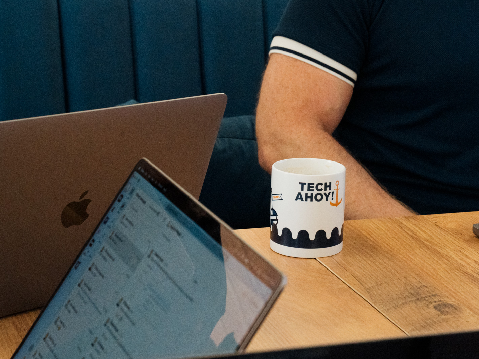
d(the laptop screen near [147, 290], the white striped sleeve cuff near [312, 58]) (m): 0.67
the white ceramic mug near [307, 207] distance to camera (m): 0.94
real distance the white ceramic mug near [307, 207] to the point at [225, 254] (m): 0.32
